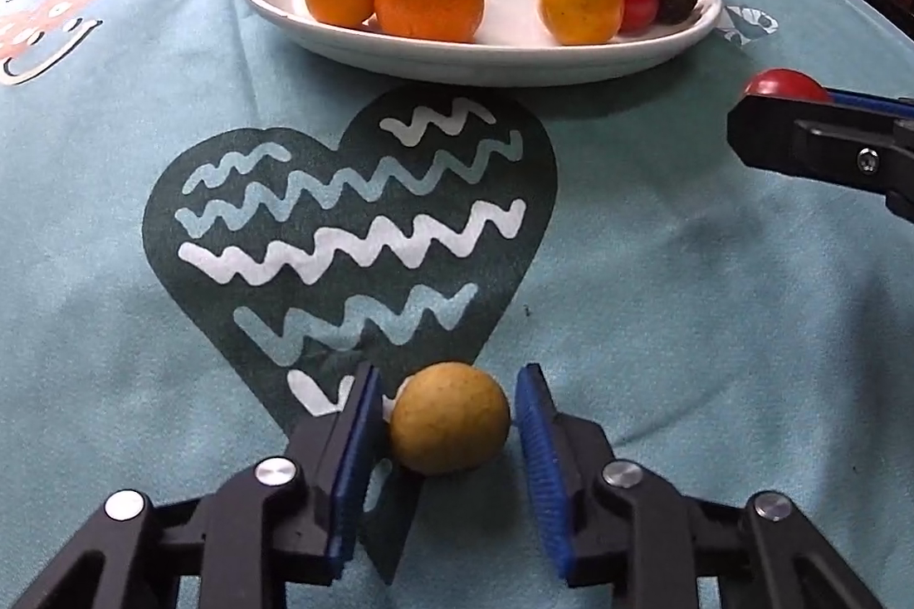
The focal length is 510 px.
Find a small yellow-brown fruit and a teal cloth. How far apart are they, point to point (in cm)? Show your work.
Small yellow-brown fruit: pixel (450, 420), depth ≈ 10.3 cm
Teal cloth: pixel (32, 235), depth ≈ 14.6 cm
Difference in the image plane ≈ 16.3 cm
Depth difference = 14.6 − 10.3 = 4.3 cm
Straight-line distance = √(difference in the image plane² + depth difference²) = √(16.3² + 4.3²) = 16.9 cm
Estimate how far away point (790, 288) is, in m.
0.14
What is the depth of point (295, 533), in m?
0.07
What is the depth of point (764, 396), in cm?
12.4
